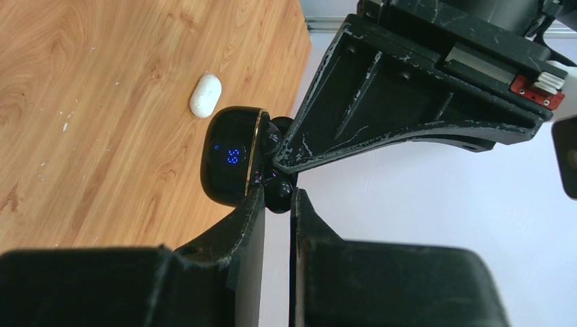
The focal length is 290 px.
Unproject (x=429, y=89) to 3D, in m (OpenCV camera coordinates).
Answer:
(0.070, -0.035, 0.141)

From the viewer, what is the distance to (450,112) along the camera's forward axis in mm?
138

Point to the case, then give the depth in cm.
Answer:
(230, 157), 14.7 cm

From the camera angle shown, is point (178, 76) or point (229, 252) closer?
point (229, 252)

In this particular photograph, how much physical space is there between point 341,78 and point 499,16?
75mm

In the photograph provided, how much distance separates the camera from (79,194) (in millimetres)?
295

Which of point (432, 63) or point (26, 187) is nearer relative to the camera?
point (432, 63)

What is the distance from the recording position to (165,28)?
0.358m

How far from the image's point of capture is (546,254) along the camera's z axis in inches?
21.36

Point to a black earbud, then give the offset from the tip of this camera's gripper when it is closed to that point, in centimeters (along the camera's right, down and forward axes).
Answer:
(277,197), offset (0.2, 0.1, 0.6)

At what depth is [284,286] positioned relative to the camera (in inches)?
25.29

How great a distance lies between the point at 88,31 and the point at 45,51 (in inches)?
1.76

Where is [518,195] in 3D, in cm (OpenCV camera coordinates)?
(47.2, 6.8, 58.6)

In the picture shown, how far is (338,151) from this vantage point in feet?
0.504

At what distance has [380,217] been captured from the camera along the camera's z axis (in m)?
0.639

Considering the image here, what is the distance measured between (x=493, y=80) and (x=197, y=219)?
1.497 ft

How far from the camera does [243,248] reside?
0.256 feet

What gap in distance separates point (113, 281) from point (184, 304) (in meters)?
0.016

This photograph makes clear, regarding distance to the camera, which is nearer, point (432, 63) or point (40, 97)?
point (432, 63)
